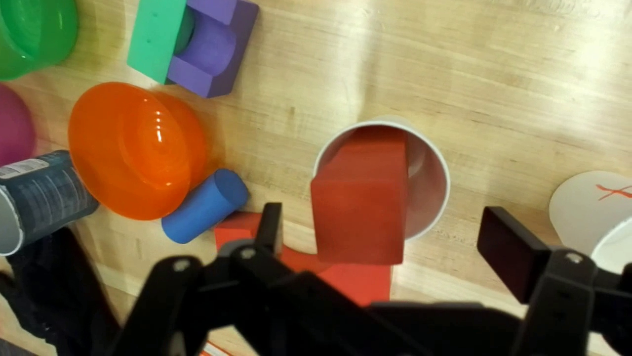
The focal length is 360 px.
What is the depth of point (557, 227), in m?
0.254
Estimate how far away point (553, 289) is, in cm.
9.2
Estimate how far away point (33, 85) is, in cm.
36.6
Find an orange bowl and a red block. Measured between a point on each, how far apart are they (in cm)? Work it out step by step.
Orange bowl: at (133, 153), depth: about 35.2 cm
Red block: at (357, 217), depth: about 14.8 cm
Difference across the image: about 19.9 cm
Depth difference = 35.2 - 14.8 = 20.4 cm
Total distance = sqrt(difference across the image^2 + depth difference^2) = sqrt(19.9^2 + 20.4^2) = 28.5 cm
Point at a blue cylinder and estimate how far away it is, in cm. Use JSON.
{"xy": [205, 204], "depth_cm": 30.9}
